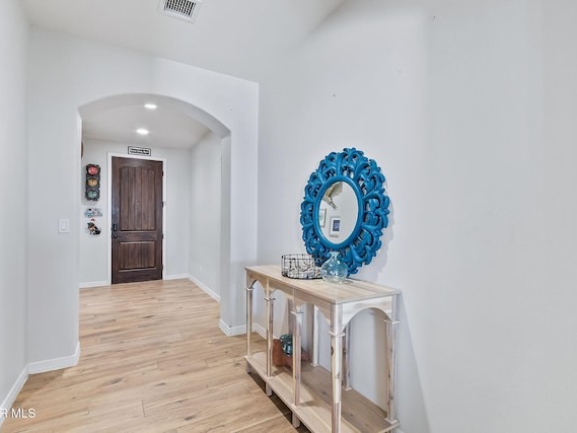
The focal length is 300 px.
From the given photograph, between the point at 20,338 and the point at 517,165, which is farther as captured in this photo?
the point at 20,338

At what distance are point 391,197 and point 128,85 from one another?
2.43 m

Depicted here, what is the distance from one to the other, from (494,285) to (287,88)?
89.5 inches

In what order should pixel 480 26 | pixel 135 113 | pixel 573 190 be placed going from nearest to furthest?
1. pixel 573 190
2. pixel 480 26
3. pixel 135 113

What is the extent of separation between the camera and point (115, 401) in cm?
202

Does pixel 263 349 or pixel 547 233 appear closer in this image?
pixel 547 233

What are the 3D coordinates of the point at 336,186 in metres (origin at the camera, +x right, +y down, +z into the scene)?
(0.33, -0.21, 2.07)

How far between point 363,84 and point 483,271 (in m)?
1.30

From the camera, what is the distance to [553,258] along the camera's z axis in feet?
3.50

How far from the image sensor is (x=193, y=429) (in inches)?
68.7

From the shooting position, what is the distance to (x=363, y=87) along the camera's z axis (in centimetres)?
192

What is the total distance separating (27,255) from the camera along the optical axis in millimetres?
2310

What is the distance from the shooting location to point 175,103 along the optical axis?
293cm

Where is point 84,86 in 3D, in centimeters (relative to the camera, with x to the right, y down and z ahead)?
(-168, -107, 249)

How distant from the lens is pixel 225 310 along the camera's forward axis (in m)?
3.25

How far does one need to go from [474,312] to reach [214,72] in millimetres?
2975

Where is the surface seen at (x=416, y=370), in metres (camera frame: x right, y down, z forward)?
(0.65, 0.78, 1.53)

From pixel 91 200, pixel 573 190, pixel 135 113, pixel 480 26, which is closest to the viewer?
pixel 573 190

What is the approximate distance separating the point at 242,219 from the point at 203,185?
7.55ft

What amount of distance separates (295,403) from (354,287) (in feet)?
2.47

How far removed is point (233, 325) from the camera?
3.16 metres

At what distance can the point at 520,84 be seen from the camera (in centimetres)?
116

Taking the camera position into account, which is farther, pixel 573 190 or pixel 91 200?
pixel 91 200
